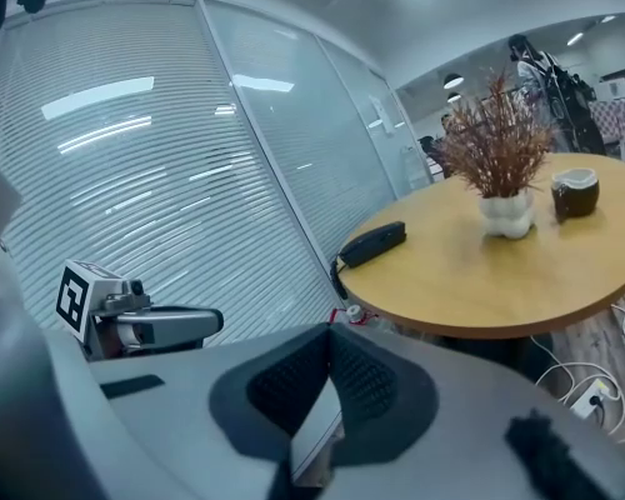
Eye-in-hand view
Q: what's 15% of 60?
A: It's 9
Q: depth of the spot at pixel 330,191
(in cm)
A: 95.7
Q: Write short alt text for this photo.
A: Wrist-camera view of a gripper near a round wooden table in an office.
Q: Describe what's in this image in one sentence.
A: A gripper's dark fingers are in the foreground, with a round wooden table holding a dried plant in a white vase, a dark cup and a black case, beside glass partitions with blinds.
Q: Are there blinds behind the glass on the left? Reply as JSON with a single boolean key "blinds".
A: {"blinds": true}
